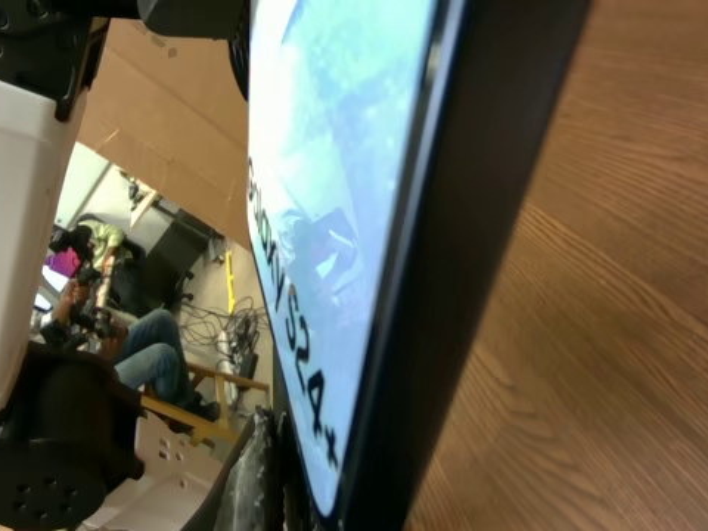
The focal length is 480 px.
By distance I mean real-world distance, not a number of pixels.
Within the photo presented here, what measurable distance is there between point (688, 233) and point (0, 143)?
54.9 centimetres

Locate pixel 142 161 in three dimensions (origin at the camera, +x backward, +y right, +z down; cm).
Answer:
(-74.1, -34.2, -16.8)

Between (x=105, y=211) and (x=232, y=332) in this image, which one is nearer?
(x=232, y=332)

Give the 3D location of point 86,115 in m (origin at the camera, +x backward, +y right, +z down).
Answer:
(-0.693, -0.410, -0.230)

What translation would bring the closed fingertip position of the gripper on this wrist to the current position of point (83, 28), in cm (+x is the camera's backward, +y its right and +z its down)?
(-7.0, -8.9, -12.1)

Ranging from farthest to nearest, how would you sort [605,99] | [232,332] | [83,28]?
[232,332]
[605,99]
[83,28]

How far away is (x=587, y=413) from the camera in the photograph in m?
0.465

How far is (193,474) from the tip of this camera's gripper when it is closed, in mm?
268

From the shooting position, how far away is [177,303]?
4.056m

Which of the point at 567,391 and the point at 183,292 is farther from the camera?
the point at 183,292

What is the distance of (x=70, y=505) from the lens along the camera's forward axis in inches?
10.02

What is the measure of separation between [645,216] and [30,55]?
0.552 metres

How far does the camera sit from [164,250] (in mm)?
3711

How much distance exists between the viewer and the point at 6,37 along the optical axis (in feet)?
0.518

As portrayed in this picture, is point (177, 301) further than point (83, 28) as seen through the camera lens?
Yes

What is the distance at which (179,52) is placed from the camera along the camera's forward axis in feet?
2.287

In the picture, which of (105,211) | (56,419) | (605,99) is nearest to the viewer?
(56,419)

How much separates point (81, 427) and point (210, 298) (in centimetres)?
361.9

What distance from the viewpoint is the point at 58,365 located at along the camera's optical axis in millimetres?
284

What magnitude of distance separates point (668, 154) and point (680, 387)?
25.6 cm

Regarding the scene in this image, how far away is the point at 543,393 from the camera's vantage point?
1.651 ft

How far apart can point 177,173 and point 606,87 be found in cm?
63.0

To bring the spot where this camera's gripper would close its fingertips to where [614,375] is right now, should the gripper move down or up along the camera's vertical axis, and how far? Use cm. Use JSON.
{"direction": "down", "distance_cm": 6.7}

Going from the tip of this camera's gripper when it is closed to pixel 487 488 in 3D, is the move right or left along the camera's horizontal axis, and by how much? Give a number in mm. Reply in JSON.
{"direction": "right", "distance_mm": 142}

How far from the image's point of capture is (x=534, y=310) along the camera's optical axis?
1.836 ft

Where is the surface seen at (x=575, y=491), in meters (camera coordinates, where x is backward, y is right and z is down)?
(-0.439, 0.193, 0.199)

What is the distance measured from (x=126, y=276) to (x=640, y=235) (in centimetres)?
376.0
